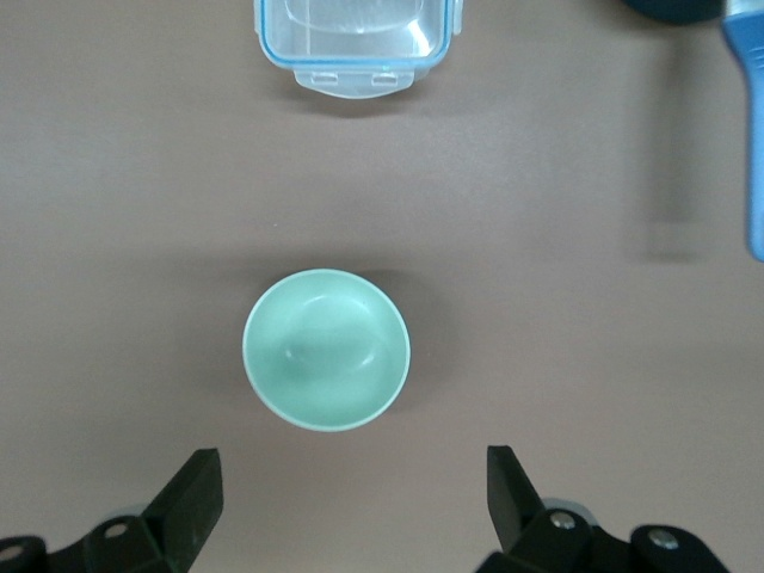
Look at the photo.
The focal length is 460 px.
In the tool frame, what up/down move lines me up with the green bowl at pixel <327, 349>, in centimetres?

down: 2.5 centimeters

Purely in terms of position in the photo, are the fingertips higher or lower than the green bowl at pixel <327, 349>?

lower

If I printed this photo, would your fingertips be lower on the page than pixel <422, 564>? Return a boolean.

false

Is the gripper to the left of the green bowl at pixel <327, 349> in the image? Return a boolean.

false

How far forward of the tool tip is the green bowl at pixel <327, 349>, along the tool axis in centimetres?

about 25.6 centimeters

